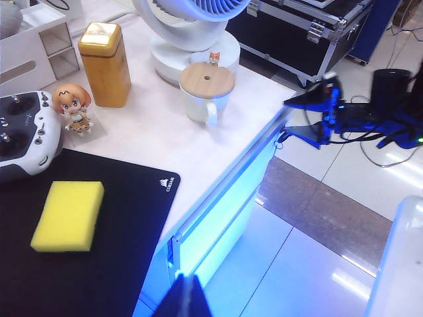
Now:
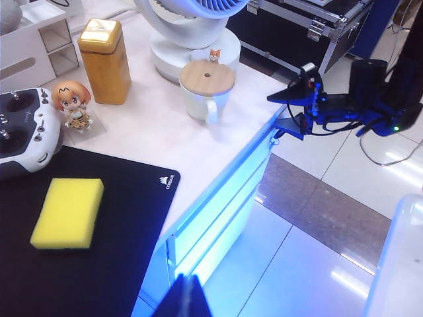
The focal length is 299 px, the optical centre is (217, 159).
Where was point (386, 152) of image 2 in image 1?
[387, 154]
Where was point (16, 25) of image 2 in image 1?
[17, 29]
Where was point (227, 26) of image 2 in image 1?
[226, 29]
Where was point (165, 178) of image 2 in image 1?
[165, 181]
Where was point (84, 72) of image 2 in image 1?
[84, 76]
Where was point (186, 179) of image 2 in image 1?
[186, 182]
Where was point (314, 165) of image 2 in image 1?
[315, 166]
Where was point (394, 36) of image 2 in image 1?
[394, 38]
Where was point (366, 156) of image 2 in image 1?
[366, 157]
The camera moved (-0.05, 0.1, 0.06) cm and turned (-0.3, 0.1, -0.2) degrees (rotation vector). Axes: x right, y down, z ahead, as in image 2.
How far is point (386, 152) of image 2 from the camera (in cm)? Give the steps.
Same point in image 1: (387, 154)
Lens distortion: small
Without the rotation = (387, 154) rotated by (0.3, -0.1, 0.2) degrees = (386, 153)
Disparity in y = 153 − 152 = 1 px, too small to triangulate
Depth by eye ≈ 162.7 cm
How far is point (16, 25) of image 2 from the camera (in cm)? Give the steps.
Same point in image 1: (17, 29)
Lens distortion: small
Without the rotation = (17, 29) rotated by (0.3, -0.1, 0.2) degrees = (16, 26)
Disparity in y = 26 − 25 = 1 px, too small to triangulate
Depth by eye ≈ 52.4 cm
